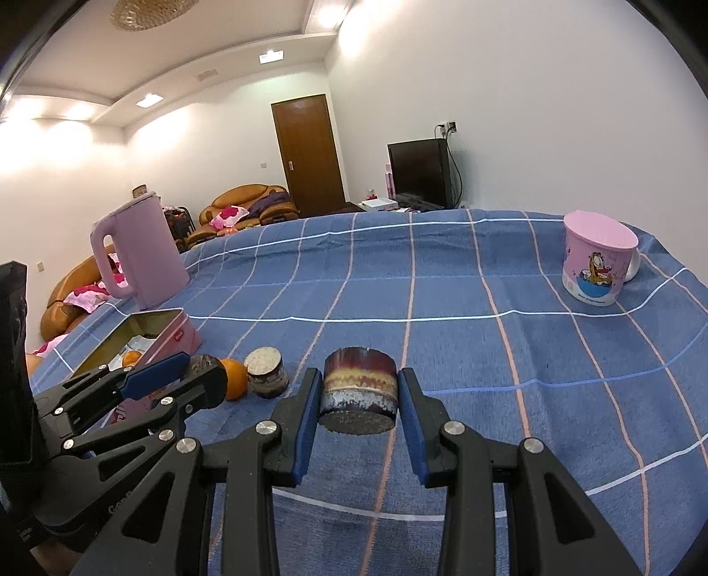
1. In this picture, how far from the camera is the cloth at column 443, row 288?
30.5 centimetres.
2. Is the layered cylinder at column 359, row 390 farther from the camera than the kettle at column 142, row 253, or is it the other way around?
The kettle.
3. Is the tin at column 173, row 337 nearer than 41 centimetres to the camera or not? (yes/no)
Yes.
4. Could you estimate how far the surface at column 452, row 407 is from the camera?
16.8 centimetres.
